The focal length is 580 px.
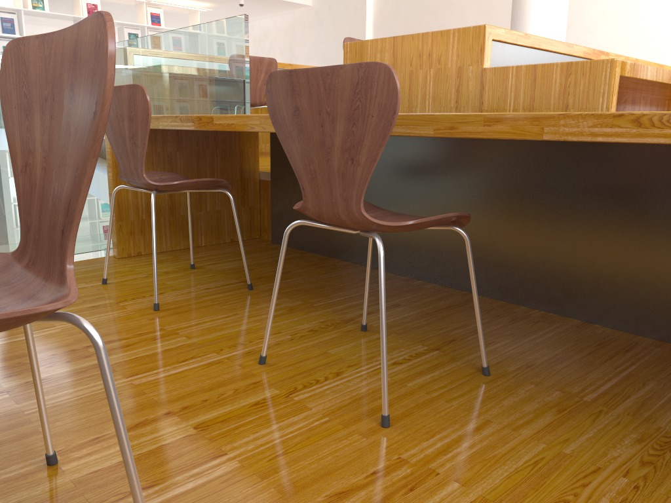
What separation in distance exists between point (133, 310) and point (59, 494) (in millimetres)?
950

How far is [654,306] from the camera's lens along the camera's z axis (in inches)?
64.1

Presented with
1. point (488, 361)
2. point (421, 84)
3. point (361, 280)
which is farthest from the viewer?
point (421, 84)

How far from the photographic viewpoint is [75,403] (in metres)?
1.22

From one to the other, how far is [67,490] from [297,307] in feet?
3.34

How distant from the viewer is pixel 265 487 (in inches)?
37.3

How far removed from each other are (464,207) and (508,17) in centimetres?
543

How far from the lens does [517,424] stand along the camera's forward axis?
3.80 ft

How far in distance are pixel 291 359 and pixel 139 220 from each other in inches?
54.6

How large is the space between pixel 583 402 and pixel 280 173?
1.85m

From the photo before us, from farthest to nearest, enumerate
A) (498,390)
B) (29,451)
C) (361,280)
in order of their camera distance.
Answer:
(361,280)
(498,390)
(29,451)

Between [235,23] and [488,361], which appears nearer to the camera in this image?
[488,361]

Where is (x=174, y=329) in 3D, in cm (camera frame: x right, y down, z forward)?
(-46, 22, 167)

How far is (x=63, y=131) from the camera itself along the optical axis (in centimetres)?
70

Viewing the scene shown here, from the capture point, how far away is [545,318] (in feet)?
5.93

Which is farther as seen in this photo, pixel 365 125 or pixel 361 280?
pixel 361 280

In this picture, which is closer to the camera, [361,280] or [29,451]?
[29,451]

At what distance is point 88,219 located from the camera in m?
2.46

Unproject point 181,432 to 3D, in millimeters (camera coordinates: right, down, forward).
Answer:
(-295, 347, 1112)

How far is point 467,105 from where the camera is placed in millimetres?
2249

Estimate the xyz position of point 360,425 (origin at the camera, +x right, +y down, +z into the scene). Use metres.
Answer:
(0.05, 0.34, 1.15)

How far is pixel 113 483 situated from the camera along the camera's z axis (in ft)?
3.13

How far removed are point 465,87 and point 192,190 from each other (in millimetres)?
1109
